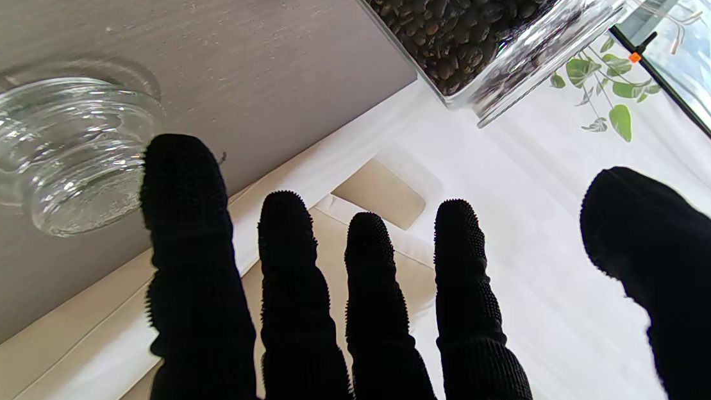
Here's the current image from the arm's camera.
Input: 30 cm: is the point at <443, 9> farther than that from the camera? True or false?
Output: False
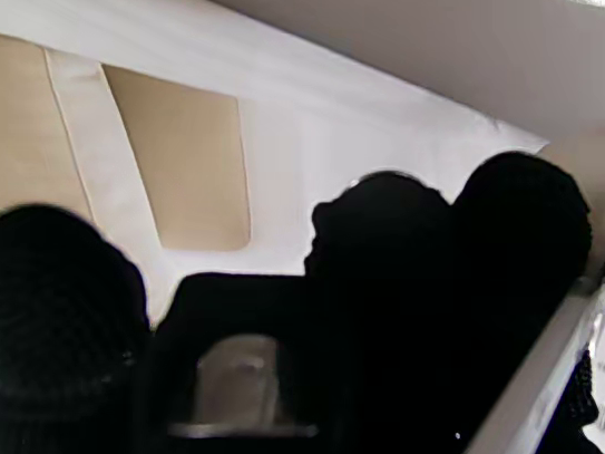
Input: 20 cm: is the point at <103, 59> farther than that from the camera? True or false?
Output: True
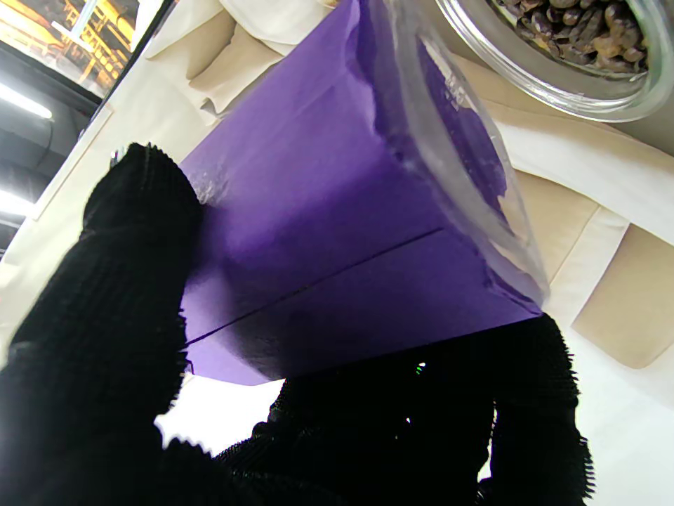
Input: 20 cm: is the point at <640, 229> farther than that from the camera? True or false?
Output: True
